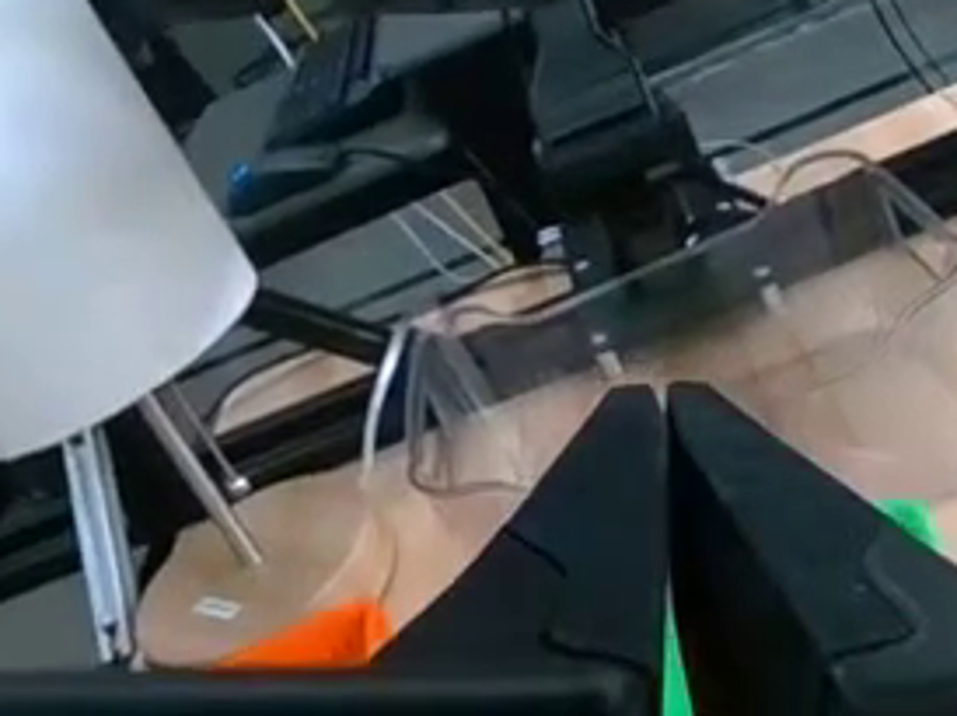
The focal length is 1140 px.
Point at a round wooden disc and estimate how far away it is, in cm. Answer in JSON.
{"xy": [214, 602], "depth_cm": 59.5}
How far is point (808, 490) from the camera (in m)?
0.081
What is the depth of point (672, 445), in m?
0.090
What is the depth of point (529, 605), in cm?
6.4
